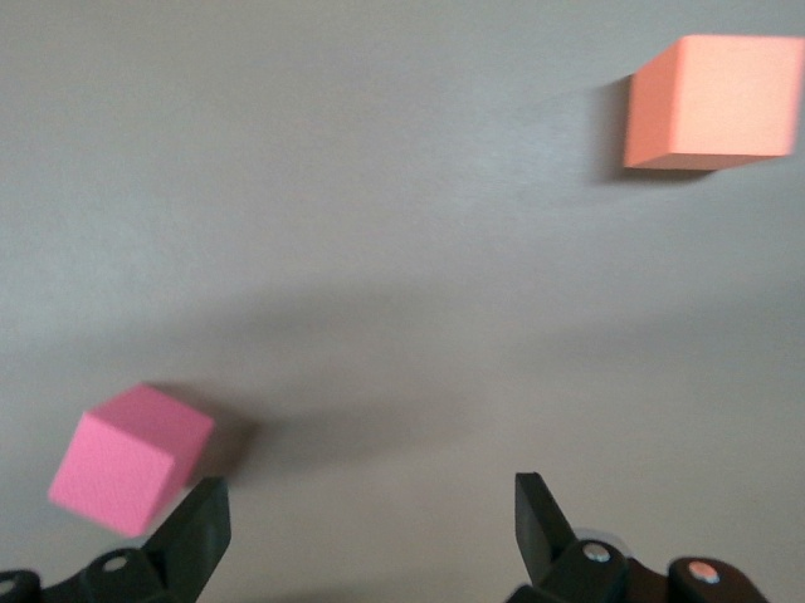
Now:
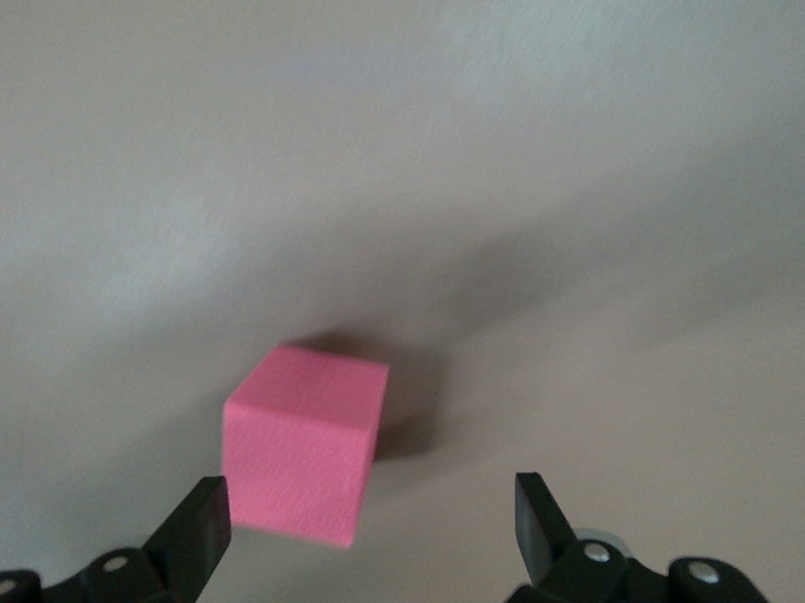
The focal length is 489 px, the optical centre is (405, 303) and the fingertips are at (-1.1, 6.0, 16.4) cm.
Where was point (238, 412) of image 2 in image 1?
[94, 424]
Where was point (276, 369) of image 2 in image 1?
[133, 399]
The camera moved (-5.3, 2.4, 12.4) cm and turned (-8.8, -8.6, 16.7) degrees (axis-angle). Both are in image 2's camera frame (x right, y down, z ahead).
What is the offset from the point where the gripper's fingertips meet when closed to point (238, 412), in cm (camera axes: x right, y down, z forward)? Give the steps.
In image 1: (94, 424)
Lens distortion: small, but there's too little parallax to triangulate reliably
Depth: about 19.3 cm
Right of the camera = (x - centre x) * depth / focal length = (238 - 405) * 19.3 / 489 = -6.6 cm
Down from the camera = (y - centre y) * depth / focal length = (412 - 303) * 19.3 / 489 = 4.3 cm
Offset = (right, down, depth) - fingertips = (-6.6, 4.3, 19.3) - (-1.1, 6.0, 16.4) = (-5.5, -1.7, 2.9) cm
Between the fingers? no
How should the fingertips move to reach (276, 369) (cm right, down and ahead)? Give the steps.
In image 1: (133, 399)
Lens distortion: small, but there's too little parallax to triangulate reliably
Depth: about 22.5 cm
Right of the camera = (x - centre x) * depth / focal length = (276 - 405) * 22.5 / 489 = -5.9 cm
Down from the camera = (y - centre y) * depth / focal length = (369 - 303) * 22.5 / 489 = 3.0 cm
Offset = (right, down, depth) - fingertips = (-5.9, 3.0, 22.5) - (-1.1, 6.0, 16.4) = (-4.8, -3.0, 6.1) cm
Between the fingers? no
